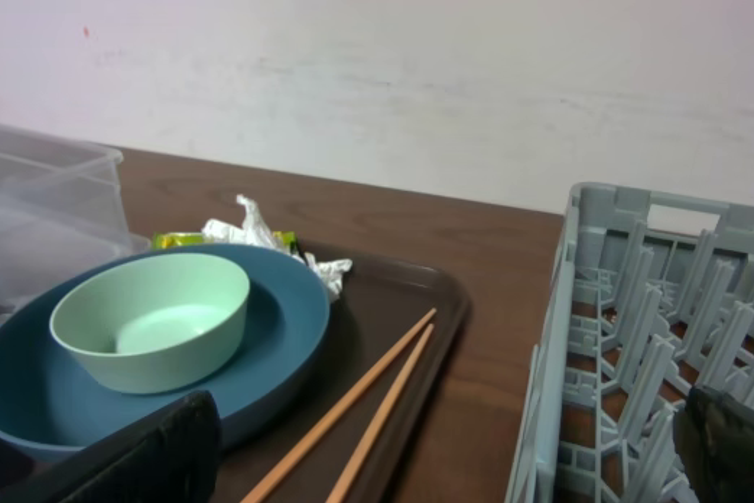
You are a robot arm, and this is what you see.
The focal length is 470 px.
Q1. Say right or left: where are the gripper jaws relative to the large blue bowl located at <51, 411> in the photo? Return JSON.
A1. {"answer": "right"}

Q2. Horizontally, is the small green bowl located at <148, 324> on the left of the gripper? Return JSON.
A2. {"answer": true}

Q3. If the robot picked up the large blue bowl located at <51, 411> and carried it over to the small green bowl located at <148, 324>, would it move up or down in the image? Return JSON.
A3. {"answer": "up"}

